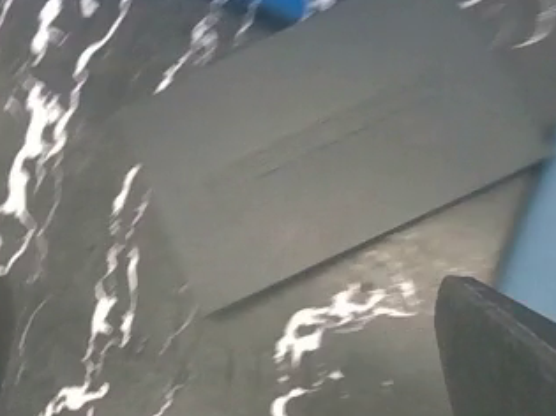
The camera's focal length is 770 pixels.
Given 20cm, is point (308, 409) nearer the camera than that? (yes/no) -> No
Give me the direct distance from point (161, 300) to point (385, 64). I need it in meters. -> 0.145m
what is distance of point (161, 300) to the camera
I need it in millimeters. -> 348mm
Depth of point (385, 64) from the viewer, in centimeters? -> 33.0cm
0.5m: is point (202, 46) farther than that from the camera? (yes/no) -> No
